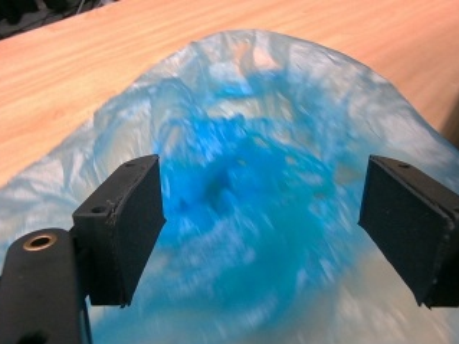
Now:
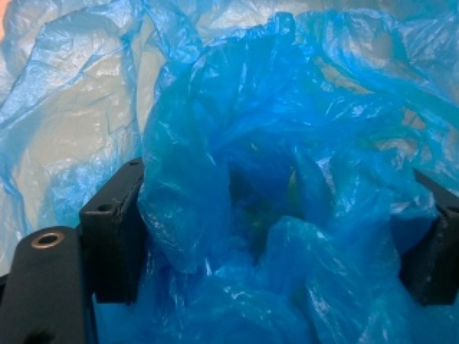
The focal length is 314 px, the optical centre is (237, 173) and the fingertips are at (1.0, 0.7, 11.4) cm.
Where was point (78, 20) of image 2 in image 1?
[132, 93]
